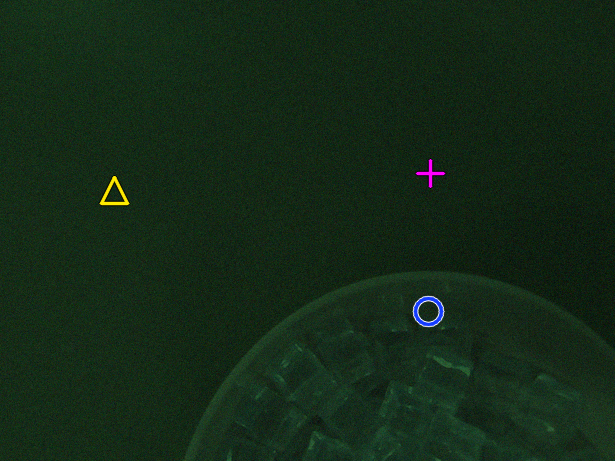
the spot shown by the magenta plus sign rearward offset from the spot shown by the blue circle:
6.6 cm
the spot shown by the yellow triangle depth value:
28.2 cm
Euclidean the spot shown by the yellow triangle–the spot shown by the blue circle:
20.2 cm
